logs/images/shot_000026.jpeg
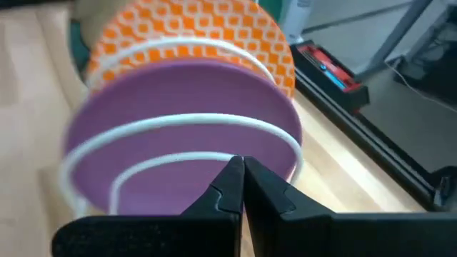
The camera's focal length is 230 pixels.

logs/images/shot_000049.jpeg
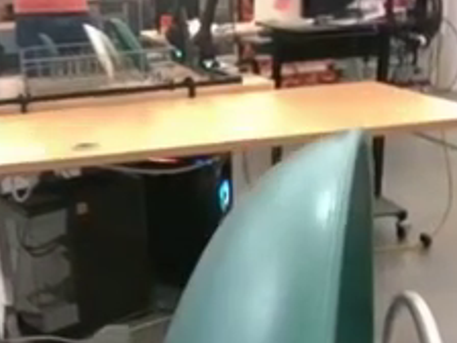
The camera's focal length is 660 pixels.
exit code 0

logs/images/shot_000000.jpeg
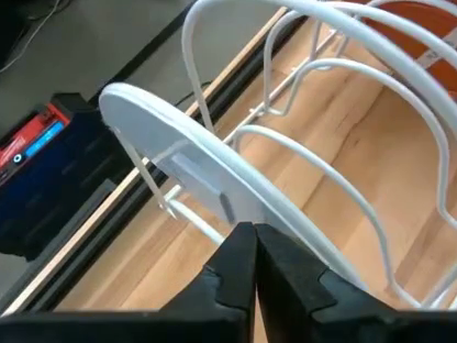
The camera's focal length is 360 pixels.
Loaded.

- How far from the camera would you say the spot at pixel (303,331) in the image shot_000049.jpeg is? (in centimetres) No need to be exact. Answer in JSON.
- {"value_cm": 8}
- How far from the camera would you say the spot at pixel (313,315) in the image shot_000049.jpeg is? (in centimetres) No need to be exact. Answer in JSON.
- {"value_cm": 8}
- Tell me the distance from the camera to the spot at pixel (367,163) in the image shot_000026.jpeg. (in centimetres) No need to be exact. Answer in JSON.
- {"value_cm": 34}
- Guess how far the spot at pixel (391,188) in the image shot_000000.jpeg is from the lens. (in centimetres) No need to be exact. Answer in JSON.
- {"value_cm": 33}
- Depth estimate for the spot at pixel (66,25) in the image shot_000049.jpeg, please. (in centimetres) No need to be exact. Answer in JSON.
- {"value_cm": 253}
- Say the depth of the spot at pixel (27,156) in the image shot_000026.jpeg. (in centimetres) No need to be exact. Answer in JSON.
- {"value_cm": 29}
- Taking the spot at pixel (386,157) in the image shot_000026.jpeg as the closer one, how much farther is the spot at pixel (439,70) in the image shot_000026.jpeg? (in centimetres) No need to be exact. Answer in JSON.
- {"value_cm": 134}
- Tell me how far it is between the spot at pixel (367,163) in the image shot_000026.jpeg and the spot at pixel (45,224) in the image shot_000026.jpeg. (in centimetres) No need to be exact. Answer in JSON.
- {"value_cm": 42}
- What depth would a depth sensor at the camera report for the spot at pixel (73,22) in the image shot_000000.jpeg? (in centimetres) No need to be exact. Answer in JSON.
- {"value_cm": 193}
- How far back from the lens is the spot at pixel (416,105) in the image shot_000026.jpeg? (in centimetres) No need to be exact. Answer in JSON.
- {"value_cm": 171}
